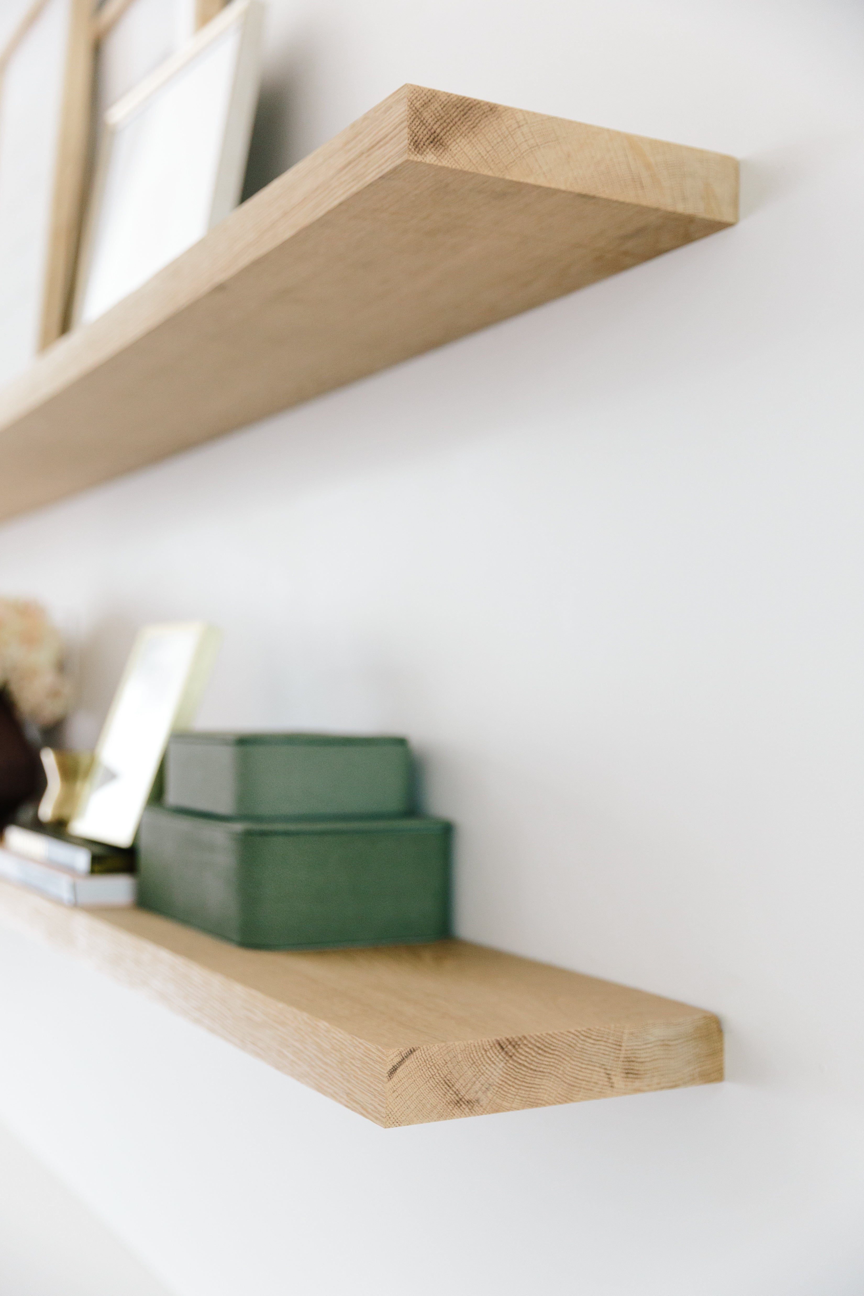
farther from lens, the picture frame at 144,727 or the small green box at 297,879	The picture frame
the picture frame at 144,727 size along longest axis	0.20m
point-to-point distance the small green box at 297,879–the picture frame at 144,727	0.31m
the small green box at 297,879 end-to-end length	0.22m
